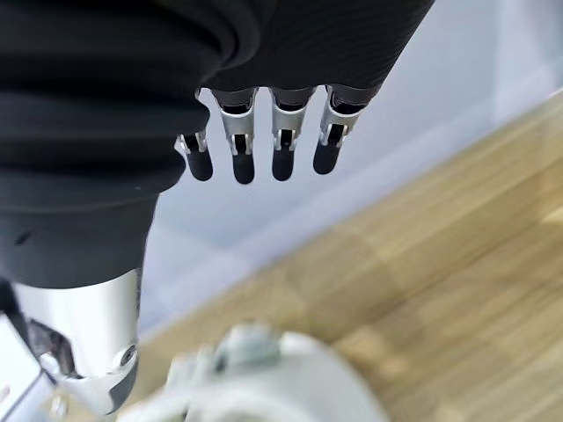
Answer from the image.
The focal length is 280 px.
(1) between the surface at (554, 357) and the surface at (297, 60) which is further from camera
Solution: The surface at (554, 357)
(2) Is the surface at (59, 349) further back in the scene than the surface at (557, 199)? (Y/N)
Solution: N
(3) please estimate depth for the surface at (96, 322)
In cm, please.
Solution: 6.3 cm
